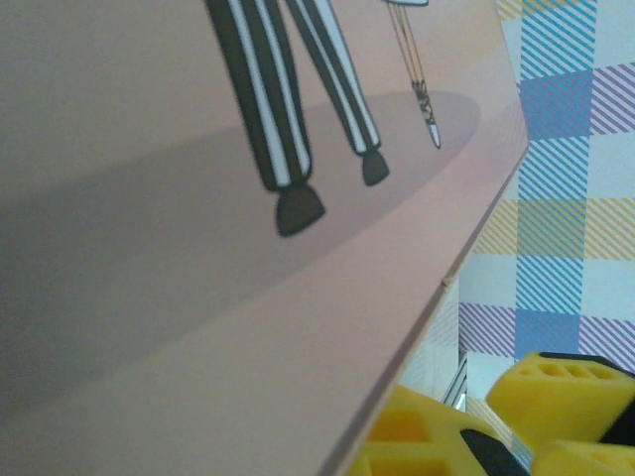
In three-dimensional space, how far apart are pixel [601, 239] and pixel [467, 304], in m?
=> 0.218 m.
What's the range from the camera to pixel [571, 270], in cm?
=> 57.6 cm.
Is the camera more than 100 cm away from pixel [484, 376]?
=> No.
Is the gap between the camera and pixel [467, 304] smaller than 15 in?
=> No.
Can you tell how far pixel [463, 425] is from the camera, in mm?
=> 63 mm.
